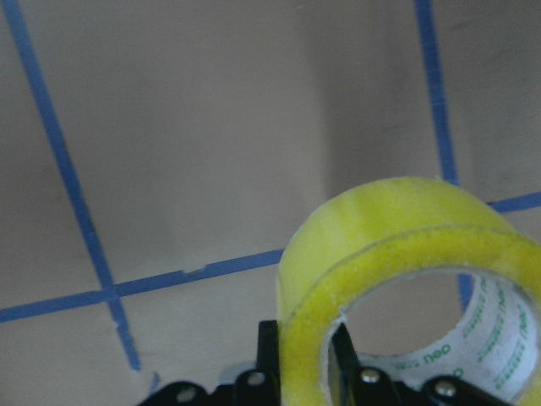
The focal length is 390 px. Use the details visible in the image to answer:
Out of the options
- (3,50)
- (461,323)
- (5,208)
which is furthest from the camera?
(5,208)

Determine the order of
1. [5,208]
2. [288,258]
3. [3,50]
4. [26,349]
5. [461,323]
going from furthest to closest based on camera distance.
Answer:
[26,349], [5,208], [3,50], [461,323], [288,258]

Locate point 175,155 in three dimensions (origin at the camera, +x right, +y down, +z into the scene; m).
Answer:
(-0.062, -0.032, 0.254)

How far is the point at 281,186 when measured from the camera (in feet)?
0.85

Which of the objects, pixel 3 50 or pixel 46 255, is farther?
pixel 46 255

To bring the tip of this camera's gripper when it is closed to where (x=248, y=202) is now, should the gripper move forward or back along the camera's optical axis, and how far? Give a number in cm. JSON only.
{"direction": "forward", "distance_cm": 10.0}

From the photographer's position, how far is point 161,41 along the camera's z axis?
238 millimetres

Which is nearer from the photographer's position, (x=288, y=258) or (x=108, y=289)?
(x=288, y=258)

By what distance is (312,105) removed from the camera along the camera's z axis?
247 millimetres

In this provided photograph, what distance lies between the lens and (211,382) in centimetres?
29.1

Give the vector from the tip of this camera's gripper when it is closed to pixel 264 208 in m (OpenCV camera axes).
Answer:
(-0.017, -0.055, 0.101)

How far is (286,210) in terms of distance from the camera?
26.2 cm

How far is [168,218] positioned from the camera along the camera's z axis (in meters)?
0.26

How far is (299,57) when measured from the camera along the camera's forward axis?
0.788ft

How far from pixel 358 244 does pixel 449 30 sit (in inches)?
6.96

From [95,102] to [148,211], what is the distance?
0.250 ft

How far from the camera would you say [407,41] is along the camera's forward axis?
23.8 centimetres

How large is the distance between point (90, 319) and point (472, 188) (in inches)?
10.95

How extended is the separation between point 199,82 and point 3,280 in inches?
7.65

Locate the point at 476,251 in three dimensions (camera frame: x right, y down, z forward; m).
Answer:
(0.065, 0.015, 0.125)

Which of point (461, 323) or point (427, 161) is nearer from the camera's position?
point (461, 323)

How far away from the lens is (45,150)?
9.94 inches

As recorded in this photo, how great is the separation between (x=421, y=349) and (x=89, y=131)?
0.761 feet

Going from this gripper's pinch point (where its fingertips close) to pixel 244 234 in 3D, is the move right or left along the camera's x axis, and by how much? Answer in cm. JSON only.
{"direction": "left", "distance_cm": 3.0}

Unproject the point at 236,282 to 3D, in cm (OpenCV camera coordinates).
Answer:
(-2.5, 5.5, 27.3)

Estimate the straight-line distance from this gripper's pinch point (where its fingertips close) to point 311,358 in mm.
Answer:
22

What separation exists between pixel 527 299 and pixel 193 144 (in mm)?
195
